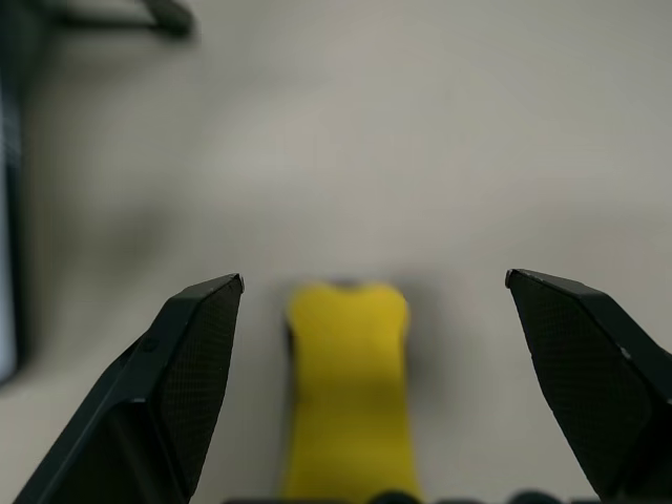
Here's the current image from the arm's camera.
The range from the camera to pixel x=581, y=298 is 7.6 centimeters.
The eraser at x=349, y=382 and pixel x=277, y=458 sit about 3.0 centimeters from each other.
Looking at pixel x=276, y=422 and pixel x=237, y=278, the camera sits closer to pixel x=237, y=278.
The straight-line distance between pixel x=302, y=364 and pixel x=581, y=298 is 7.8 centimeters.
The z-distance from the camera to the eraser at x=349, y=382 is 12.3 centimeters.
